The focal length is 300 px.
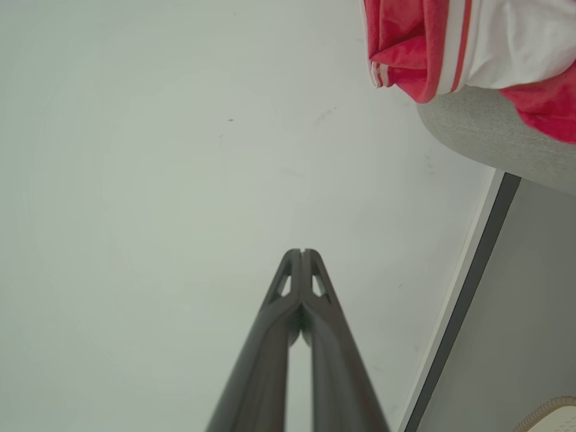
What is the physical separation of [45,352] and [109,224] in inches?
17.20

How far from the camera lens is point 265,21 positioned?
1.616 ft

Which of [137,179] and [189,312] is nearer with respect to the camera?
[137,179]

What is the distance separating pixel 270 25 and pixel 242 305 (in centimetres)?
56.2

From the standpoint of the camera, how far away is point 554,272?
48.1 centimetres

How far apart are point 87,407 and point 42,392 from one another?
129 mm

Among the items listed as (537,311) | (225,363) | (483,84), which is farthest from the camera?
(225,363)

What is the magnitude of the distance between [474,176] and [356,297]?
1.203 feet

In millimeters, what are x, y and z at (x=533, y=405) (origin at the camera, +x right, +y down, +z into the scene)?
(462, 356, 475)

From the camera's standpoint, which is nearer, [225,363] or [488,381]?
[488,381]

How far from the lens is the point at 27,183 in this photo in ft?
1.898

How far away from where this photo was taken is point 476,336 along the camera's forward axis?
661 millimetres

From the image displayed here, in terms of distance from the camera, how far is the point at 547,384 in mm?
458

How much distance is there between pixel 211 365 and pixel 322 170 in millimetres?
584

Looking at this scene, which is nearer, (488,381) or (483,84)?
(483,84)

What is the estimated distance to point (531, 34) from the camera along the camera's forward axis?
0.145 meters

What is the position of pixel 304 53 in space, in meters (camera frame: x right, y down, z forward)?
(0.027, -0.274, 0.508)

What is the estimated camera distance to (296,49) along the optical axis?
1.658ft

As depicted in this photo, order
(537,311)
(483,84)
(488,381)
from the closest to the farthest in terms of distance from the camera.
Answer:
(483,84) < (537,311) < (488,381)

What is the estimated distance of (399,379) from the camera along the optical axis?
0.768 m

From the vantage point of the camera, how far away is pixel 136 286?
2.179 ft

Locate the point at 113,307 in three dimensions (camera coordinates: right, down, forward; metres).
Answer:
(-0.414, 0.216, 0.684)

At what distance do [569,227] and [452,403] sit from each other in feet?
1.788
